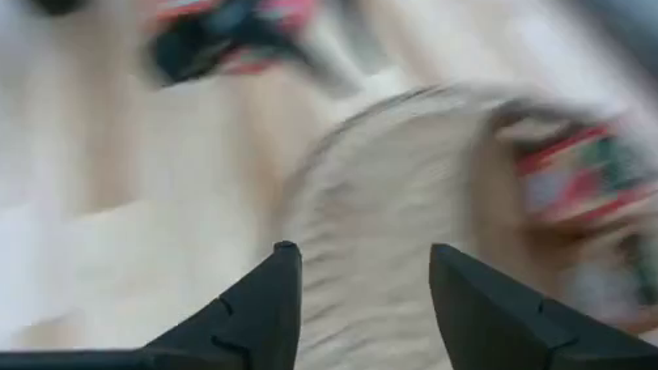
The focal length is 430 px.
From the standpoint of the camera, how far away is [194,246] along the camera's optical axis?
0.32 metres

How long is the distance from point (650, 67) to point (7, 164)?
59.8 cm

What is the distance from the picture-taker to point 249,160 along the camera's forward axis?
0.36m

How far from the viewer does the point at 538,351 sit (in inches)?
2.42

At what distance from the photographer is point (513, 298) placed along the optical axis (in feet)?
0.24

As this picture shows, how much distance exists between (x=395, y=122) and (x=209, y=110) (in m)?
0.17

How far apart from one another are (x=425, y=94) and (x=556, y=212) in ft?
0.51

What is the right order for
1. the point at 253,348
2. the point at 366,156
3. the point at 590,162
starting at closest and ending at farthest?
the point at 253,348
the point at 590,162
the point at 366,156

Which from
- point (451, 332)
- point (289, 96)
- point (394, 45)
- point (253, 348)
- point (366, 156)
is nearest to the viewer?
point (253, 348)

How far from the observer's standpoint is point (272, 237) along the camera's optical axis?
319mm

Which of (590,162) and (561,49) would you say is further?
(561,49)

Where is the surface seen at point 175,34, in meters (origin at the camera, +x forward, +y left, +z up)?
(0.245, 0.089, 0.087)

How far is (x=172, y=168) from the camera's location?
0.35 metres

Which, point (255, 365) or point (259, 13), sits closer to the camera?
point (255, 365)

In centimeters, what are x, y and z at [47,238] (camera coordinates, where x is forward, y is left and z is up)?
(31.5, 21.1, -4.0)

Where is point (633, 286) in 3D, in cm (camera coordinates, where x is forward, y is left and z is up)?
(24.2, -17.5, -5.8)

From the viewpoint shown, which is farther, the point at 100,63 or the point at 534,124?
the point at 100,63

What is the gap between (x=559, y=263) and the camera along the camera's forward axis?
29.6 centimetres

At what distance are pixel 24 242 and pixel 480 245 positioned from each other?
34.1 cm

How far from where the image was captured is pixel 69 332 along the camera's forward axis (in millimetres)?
281

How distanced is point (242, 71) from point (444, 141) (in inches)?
7.87

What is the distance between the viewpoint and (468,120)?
14.93 inches

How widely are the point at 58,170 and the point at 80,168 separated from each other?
0.02 metres
